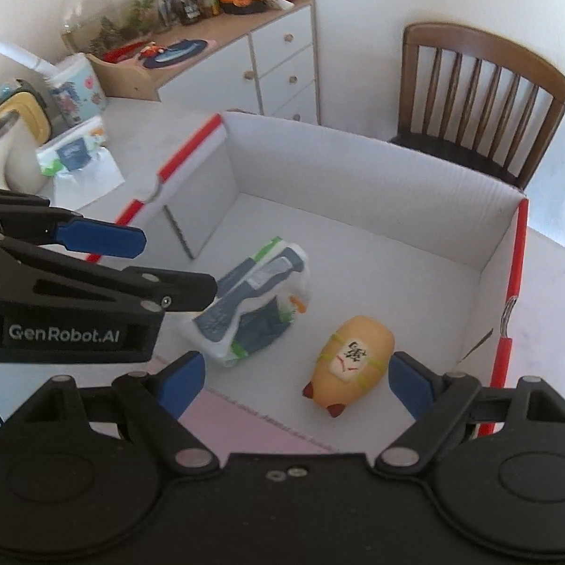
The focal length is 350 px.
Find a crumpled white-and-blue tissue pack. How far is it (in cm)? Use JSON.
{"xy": [254, 302], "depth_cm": 24.5}
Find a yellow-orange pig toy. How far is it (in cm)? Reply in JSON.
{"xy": [353, 359], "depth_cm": 22.8}
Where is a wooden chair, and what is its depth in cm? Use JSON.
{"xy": [487, 42], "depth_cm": 61.6}
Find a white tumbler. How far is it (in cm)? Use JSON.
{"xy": [10, 152], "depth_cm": 35.7}
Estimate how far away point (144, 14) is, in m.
0.605
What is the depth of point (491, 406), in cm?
7.9
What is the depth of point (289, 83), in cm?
89.1
